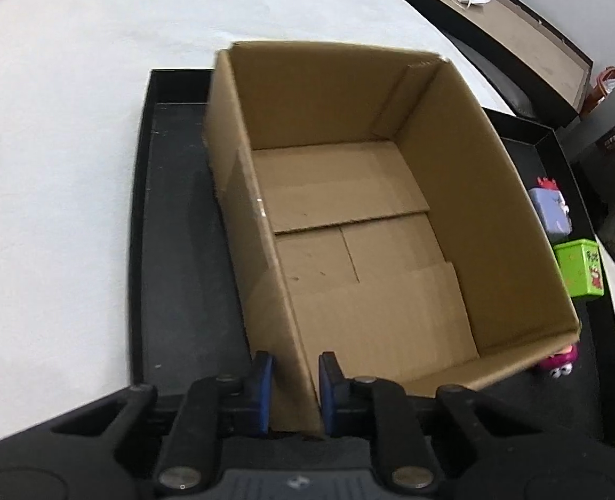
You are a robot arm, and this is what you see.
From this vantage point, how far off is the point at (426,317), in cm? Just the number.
25.0

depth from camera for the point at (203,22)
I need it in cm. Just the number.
35.4

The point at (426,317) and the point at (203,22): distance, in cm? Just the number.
35.2

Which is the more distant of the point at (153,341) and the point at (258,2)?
point at (258,2)

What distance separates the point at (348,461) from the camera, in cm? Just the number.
21.9

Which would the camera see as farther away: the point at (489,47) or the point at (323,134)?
point at (489,47)

